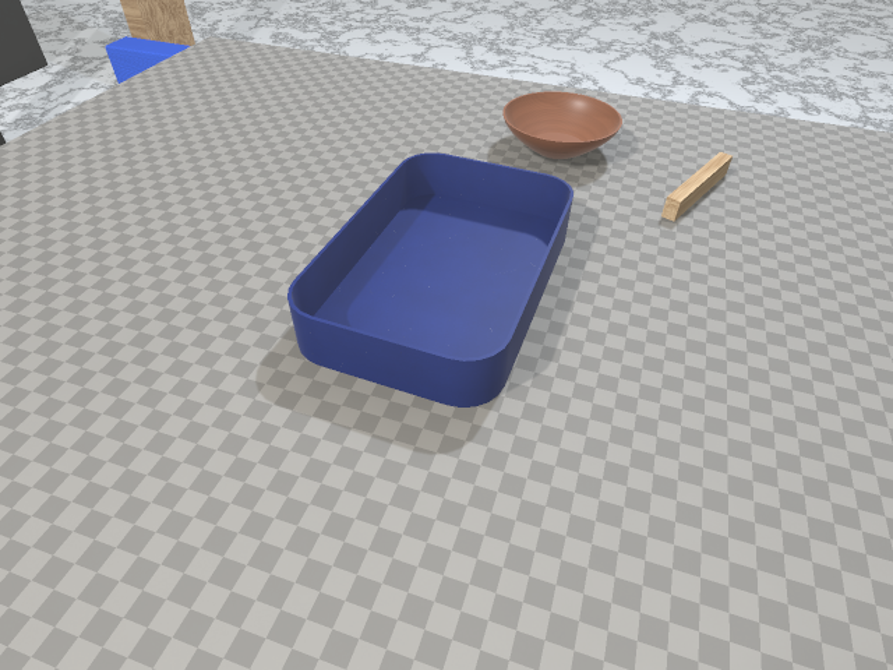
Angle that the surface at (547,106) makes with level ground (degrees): 49
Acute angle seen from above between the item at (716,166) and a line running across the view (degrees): 49
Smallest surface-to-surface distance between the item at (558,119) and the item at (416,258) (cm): 5
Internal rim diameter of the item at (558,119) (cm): 8
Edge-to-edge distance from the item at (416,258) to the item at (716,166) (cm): 7
